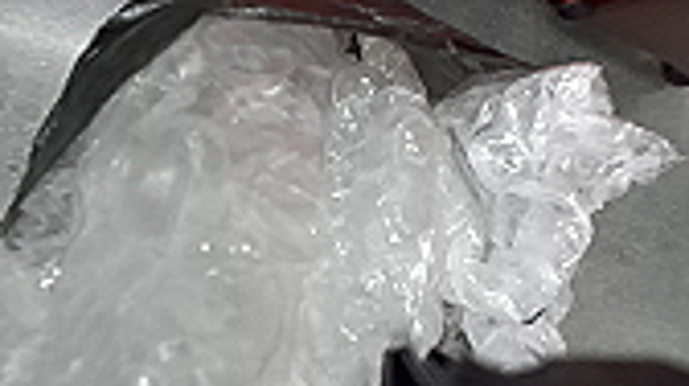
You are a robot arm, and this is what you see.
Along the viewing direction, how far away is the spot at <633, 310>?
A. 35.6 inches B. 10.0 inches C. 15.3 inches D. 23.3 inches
A
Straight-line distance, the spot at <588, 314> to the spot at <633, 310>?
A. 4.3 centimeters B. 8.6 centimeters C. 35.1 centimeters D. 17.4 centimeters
D
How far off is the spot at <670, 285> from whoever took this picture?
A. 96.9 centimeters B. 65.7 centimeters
A
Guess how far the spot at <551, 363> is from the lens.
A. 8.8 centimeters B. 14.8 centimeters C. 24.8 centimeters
A
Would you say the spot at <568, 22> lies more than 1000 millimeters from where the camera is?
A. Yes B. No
B
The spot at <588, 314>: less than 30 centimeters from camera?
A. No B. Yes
A
